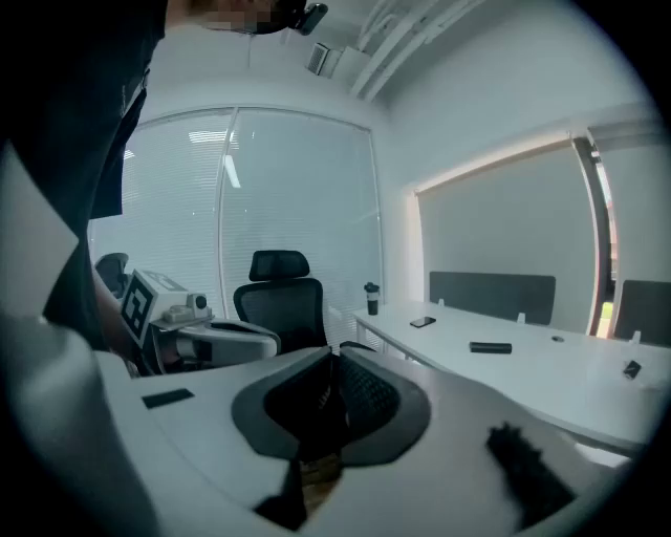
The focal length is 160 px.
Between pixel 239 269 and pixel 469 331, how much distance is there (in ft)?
4.27

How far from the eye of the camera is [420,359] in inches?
20.24

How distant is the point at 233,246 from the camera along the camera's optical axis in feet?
2.85

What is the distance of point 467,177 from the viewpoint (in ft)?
2.88

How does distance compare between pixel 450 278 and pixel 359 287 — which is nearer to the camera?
pixel 450 278

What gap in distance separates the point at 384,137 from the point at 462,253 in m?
1.28

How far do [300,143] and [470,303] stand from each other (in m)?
1.62

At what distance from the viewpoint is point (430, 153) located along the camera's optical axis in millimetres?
995

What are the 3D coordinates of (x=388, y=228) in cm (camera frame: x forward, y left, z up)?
(126.3, -41.8, 31.2)

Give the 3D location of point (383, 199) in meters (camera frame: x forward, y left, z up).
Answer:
(1.249, -0.379, 0.554)

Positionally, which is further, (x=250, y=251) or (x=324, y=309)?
(x=324, y=309)

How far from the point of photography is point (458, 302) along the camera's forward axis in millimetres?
878

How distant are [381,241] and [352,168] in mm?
649

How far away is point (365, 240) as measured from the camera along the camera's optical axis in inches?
47.58

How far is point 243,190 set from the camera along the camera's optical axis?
881 millimetres

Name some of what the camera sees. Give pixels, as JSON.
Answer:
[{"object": "case", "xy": [491, 347]}, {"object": "table", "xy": [566, 388]}]

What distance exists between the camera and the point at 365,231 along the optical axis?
1.21 meters

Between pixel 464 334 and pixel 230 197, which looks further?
pixel 230 197
